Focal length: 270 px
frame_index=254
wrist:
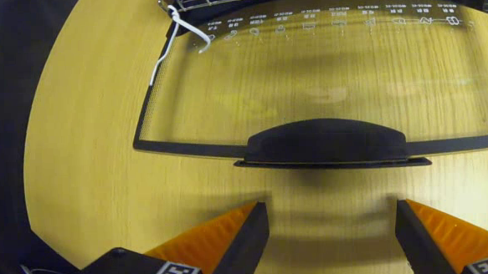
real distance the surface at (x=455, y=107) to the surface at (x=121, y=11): 40 cm.
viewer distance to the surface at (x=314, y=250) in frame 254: 16 cm.
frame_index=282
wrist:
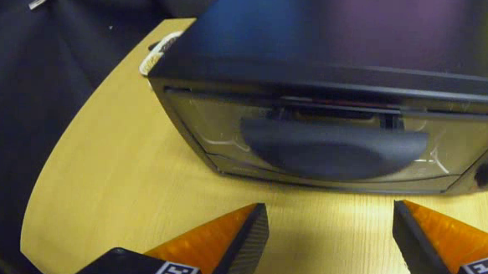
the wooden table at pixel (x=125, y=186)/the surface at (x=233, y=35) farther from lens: The wooden table at pixel (x=125, y=186).
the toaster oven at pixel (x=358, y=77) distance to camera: 14 cm.
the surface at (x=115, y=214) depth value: 32 cm.
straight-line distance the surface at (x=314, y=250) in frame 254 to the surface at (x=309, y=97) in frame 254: 12 cm.
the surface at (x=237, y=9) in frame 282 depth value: 22 cm.
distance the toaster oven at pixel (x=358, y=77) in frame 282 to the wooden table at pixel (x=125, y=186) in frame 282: 33 cm.
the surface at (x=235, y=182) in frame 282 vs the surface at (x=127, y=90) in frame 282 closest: The surface at (x=235, y=182) in frame 282.
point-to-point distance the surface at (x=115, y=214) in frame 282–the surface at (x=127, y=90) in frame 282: 26 cm.
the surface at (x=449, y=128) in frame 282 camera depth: 14 cm.
